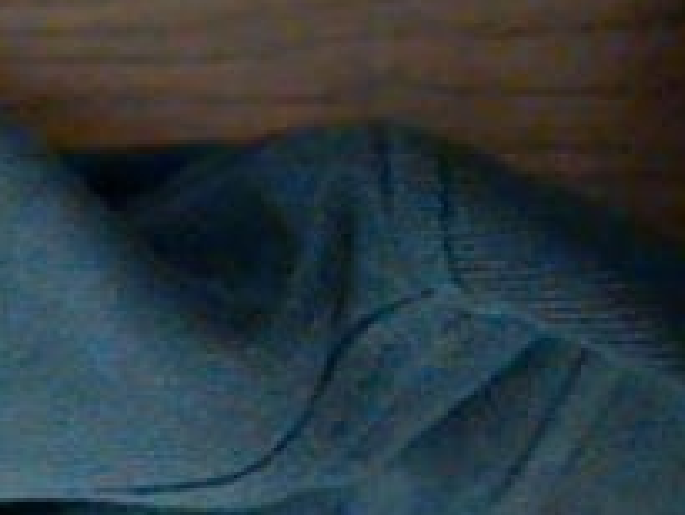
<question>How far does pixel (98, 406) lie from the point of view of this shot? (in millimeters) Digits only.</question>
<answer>170</answer>
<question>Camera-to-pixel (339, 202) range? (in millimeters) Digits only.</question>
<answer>172</answer>
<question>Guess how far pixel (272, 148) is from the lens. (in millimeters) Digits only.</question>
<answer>182</answer>
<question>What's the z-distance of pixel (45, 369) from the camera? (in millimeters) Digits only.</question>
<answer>172</answer>
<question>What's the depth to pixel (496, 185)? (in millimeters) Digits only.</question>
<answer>167</answer>
